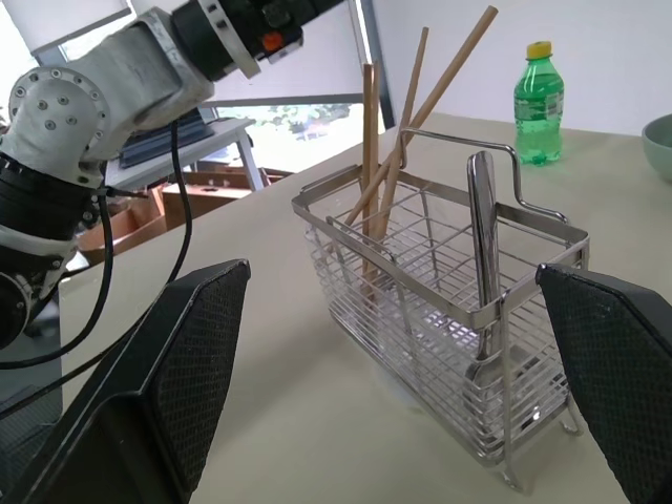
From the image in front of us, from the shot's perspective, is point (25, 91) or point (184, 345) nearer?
point (184, 345)

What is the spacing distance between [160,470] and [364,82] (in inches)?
11.37

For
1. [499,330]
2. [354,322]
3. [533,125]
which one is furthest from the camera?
[533,125]

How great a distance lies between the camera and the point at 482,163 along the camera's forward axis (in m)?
0.226

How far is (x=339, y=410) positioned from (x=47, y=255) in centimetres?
23.6

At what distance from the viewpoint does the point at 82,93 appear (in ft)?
0.770

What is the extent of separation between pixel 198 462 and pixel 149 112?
235 mm

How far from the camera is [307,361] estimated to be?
0.386 metres

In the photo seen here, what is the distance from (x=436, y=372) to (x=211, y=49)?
247mm

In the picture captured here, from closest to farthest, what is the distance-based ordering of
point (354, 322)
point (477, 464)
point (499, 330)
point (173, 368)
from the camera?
point (173, 368) < point (499, 330) < point (477, 464) < point (354, 322)

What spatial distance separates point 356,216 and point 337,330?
123 millimetres

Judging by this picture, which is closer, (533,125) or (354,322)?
(354,322)

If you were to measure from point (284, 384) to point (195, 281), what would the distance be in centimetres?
31.2

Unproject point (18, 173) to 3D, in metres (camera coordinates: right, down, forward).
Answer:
(-0.180, -0.045, 0.238)

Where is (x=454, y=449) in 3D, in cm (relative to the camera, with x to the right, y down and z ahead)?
(8.5, 13.5, 28.0)

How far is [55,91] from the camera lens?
0.231m

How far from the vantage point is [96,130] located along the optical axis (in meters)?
0.244

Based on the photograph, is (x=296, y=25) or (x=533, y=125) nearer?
(x=296, y=25)

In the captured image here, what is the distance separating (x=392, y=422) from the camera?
311 millimetres

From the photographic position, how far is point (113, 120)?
24.4 cm

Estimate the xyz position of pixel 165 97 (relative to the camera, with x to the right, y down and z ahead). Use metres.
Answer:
(-0.099, -0.093, 0.250)

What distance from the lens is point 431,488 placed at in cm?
26.3

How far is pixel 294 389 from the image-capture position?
363mm
